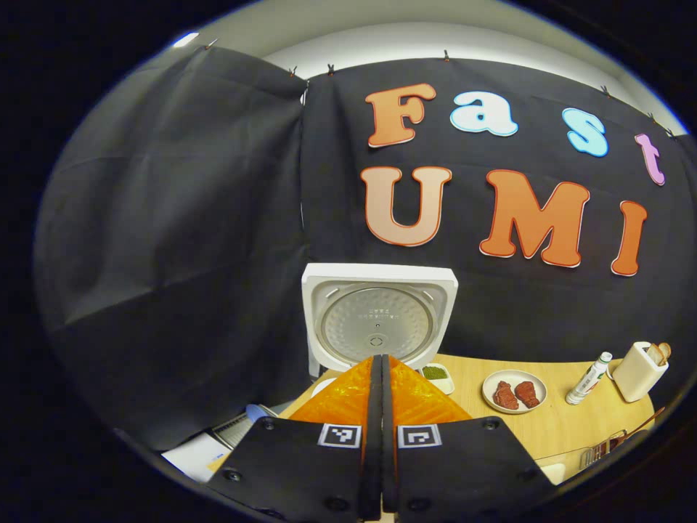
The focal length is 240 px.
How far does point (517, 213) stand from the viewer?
57.6cm

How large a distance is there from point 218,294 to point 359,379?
73.5 cm

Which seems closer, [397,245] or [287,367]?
[397,245]

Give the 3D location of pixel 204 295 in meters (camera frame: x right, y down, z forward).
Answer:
(-0.470, 0.119, 0.642)

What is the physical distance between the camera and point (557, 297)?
52.1 centimetres

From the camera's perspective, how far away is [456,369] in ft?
1.979

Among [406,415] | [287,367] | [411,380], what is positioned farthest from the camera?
[287,367]

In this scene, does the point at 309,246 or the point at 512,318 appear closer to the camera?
the point at 512,318

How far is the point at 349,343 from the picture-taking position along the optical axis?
1.331 feet

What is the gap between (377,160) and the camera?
2.793ft

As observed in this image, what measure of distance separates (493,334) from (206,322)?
99.7 centimetres

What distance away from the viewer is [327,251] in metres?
1.085

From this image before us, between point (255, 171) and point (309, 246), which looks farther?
point (309, 246)

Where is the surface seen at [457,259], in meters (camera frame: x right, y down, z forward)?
(0.369, -0.008, 0.731)

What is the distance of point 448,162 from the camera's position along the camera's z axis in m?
0.687

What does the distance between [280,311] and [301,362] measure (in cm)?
45.3

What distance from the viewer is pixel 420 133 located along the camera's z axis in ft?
2.375

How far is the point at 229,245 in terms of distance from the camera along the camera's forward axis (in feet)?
2.374

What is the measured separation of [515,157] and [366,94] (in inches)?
28.96

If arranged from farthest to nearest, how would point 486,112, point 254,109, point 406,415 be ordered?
1. point 254,109
2. point 486,112
3. point 406,415

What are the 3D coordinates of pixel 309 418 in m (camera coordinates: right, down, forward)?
(-0.019, 0.075, 0.077)

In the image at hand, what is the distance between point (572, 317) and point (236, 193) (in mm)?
1256

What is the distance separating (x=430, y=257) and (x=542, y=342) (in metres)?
0.564
